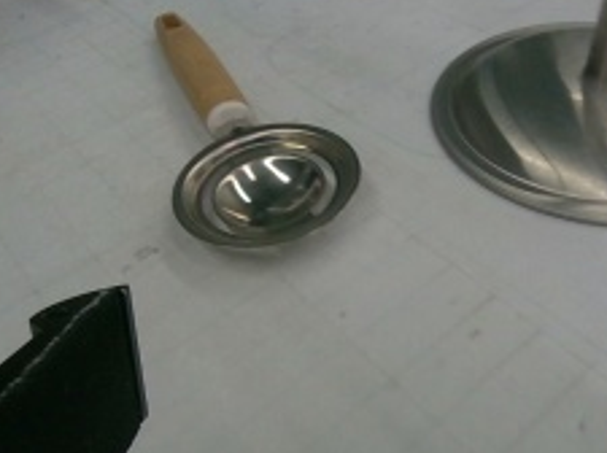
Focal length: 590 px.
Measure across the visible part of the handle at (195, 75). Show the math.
Real size ≈ 2.2 cm
Opposite edges: (182, 85), (220, 59)
Apparent size = √((220 - 182)² + (85 - 59)²) = 46 px
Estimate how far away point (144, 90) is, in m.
0.300
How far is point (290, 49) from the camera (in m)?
0.315
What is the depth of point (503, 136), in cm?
24.6
